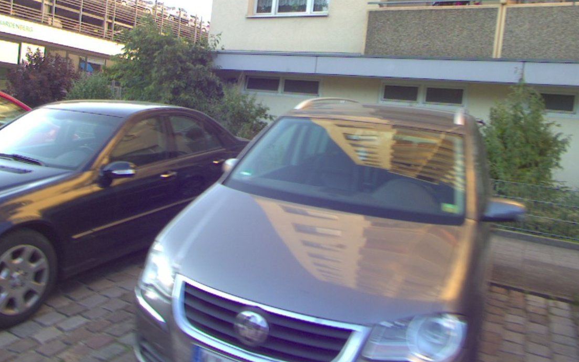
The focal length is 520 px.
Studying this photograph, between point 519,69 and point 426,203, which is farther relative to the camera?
point 519,69

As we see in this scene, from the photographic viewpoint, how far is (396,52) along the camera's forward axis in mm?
12066

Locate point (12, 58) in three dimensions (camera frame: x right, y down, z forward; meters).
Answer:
(-16.90, -7.15, 29.62)

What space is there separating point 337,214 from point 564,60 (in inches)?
374

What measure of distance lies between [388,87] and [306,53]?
7.58 ft

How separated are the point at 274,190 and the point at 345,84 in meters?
10.1

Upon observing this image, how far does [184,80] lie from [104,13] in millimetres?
26154

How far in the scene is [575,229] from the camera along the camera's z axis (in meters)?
8.08

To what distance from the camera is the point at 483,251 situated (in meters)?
2.77

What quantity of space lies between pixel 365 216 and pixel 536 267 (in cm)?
399

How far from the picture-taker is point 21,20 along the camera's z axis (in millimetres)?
29575

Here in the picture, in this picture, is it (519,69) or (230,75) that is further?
(230,75)

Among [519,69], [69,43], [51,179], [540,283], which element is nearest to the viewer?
[51,179]

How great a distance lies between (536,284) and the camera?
5461 millimetres

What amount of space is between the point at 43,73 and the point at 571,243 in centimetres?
1316

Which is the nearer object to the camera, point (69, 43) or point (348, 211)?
point (348, 211)

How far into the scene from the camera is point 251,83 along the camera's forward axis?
47.5 ft

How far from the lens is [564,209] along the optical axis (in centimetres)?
830

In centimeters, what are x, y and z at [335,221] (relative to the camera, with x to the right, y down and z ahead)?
(24, 20, 284)

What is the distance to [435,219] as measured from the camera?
3092 millimetres

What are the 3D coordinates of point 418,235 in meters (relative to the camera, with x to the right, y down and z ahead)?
(0.63, 0.25, 2.69)

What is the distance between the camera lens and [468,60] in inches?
435

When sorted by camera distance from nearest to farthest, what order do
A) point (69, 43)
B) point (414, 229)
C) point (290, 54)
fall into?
point (414, 229) < point (290, 54) < point (69, 43)
